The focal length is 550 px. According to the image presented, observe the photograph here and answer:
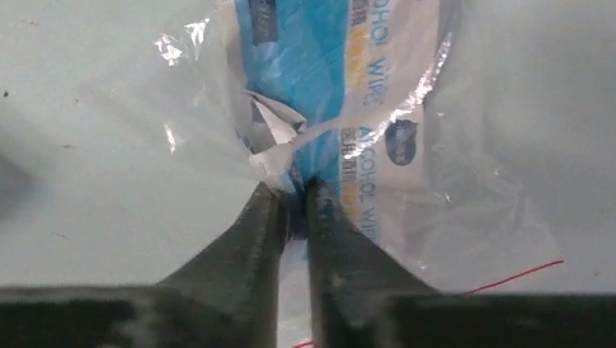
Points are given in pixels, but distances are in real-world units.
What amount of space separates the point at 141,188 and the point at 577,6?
0.123 m

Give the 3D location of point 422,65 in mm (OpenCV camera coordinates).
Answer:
(28, -27, 133)

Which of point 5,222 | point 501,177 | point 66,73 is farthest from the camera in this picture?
point 501,177

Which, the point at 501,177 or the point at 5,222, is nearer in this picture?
the point at 5,222

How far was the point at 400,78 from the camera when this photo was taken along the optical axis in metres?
0.132

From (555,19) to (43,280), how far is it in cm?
16.0

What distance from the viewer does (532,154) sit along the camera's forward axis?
0.544 ft

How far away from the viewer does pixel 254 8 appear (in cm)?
11.6

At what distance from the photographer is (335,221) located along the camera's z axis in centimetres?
11.1

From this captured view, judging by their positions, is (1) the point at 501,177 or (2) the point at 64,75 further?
(1) the point at 501,177

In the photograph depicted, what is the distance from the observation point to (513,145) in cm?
16.2

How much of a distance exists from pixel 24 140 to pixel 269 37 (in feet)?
0.217

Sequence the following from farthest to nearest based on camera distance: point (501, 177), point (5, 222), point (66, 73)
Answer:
point (501, 177), point (5, 222), point (66, 73)

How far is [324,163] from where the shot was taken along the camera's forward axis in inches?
5.43

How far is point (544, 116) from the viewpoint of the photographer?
0.516ft

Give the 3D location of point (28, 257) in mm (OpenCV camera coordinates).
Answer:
(-80, 24, 156)

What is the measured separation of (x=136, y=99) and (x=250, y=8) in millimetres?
37

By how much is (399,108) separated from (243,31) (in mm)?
44

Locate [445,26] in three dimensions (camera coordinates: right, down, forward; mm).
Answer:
(33, -36, 130)

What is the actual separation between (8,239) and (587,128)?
170 millimetres

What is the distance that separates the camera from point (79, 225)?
0.152 metres

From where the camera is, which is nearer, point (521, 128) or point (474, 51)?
point (474, 51)

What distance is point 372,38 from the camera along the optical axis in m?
0.125
